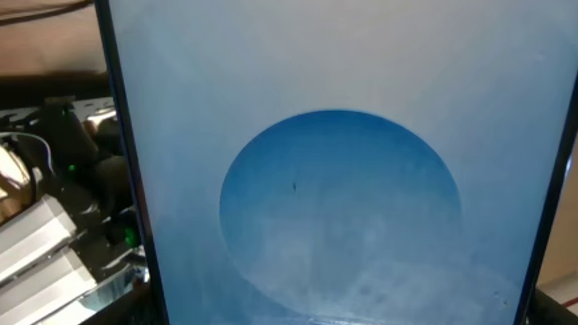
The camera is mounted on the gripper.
What distance is the spot at 492,152 from the camera at in metres? A rough figure will do.
Answer: The camera is 0.07 meters from the spot at 492,152.
Now find how far the spot at 492,152 is from the spot at 252,41. Measure in metres. A rough figure will do.
Answer: Approximately 0.04 meters.
Could you estimate how far the spot at 253,193 is from the camera in metres? A rough figure will do.
Answer: The camera is 0.08 meters from the spot at 253,193.
What's the depth to the spot at 353,13 in metres? A rough figure will do.
Answer: About 0.06 meters from the camera.
Based on this photo, what's the distance between the spot at 253,193 and the spot at 223,307 in metres? A rough figure will do.
Answer: approx 0.03 meters
Compare the spot at 223,307 with the spot at 400,21: which one is closer to the camera?
Answer: The spot at 400,21 is in front.
Tell me the distance from the viewpoint to the spot at 167,108. Measure in metres. A rough figure will do.
Answer: Somewhere near 0.07 meters.
